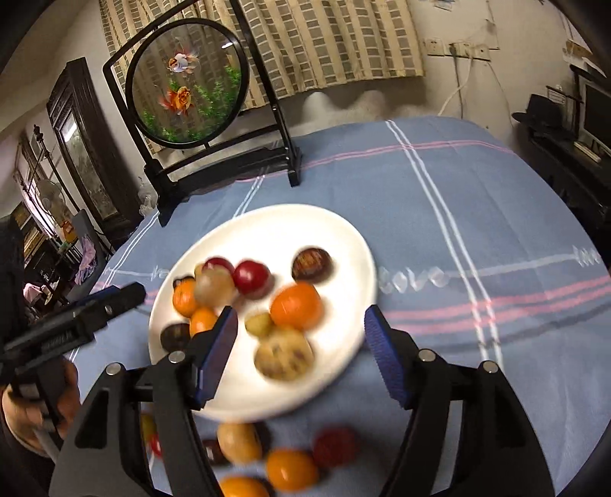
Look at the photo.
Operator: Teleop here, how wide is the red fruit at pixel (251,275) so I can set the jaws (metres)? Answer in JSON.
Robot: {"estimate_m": 0.037}
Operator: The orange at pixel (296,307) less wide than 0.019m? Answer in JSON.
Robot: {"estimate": false}
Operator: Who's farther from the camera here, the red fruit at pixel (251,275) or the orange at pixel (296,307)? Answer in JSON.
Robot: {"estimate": "red fruit"}
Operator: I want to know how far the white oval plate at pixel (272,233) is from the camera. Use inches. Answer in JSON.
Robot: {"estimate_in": 11.9}
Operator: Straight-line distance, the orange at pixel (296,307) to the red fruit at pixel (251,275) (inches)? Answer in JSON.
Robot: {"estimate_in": 2.6}
